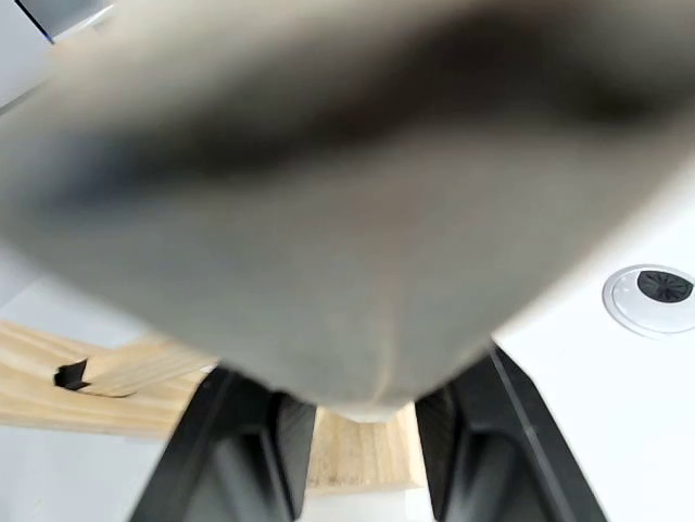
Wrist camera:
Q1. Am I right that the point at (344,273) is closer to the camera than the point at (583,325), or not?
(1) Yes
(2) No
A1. (1)

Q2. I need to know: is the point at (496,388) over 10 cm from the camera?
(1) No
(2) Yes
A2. (1)

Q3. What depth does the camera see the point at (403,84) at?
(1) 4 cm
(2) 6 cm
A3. (1)

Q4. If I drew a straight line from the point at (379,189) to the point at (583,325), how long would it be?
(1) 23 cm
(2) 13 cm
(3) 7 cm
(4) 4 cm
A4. (1)

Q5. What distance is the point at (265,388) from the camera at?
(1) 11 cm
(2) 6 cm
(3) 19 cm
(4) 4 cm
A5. (2)

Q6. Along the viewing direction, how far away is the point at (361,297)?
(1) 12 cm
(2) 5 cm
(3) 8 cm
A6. (2)

